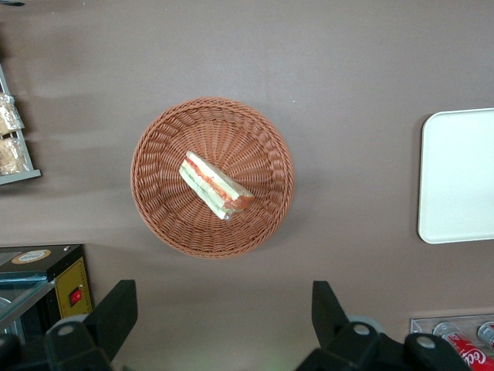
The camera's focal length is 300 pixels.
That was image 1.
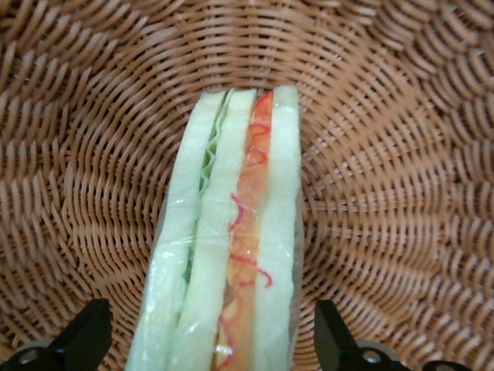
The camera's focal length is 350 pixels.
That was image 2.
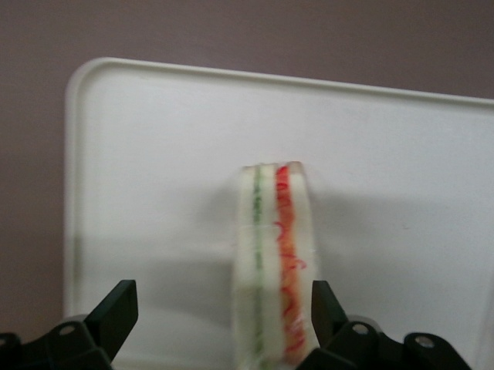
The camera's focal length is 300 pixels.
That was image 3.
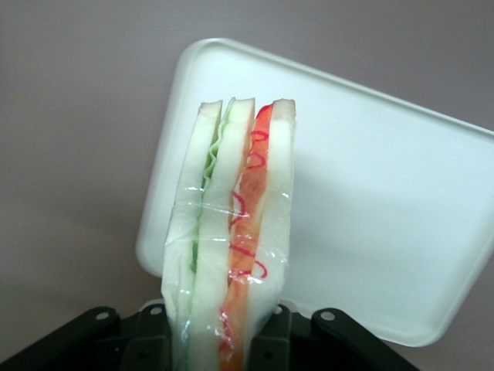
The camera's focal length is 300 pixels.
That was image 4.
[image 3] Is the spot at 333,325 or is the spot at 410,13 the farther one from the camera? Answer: The spot at 410,13.
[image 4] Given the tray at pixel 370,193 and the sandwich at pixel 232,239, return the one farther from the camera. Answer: The tray.
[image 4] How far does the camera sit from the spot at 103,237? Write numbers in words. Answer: Three hundred fifty-one millimetres.
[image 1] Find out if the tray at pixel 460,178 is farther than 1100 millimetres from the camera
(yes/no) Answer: No.
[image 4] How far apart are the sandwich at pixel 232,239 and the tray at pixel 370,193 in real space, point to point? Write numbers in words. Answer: Two hundred sixty millimetres.
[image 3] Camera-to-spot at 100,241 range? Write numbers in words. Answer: Two hundred fifty-four millimetres.
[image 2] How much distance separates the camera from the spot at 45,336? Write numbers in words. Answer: One hundred ninety-one millimetres.
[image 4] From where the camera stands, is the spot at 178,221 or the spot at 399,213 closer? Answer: The spot at 178,221.
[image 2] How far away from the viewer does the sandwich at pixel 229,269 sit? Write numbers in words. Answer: One hundred sixteen millimetres.
